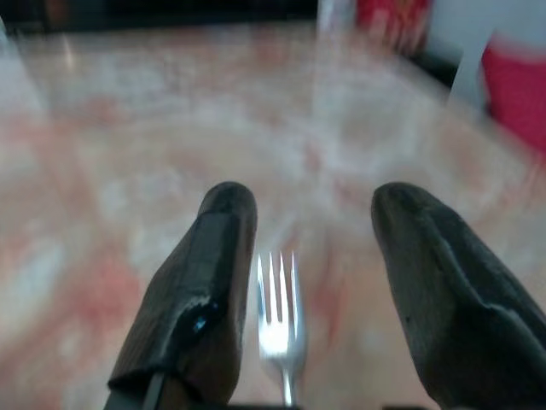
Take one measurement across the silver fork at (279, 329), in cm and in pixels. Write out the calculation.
Actual size: about 2.3 cm
Edges: (258, 330), (305, 328)
Size in the image = sqrt((305 - 258)^2 + (330 - 328)^2) = 47 px
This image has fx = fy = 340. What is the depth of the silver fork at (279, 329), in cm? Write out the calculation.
Depth = focal length * actual size / size in the image = 340 * 2.3 / 47 = 16.6 cm
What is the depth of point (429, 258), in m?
0.07
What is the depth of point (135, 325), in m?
0.06
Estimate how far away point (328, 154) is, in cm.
30.2
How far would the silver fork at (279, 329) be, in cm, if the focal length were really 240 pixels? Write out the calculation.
Depth = focal length * actual size / size in the image = 240 * 2.3 / 47 = 11.7 cm
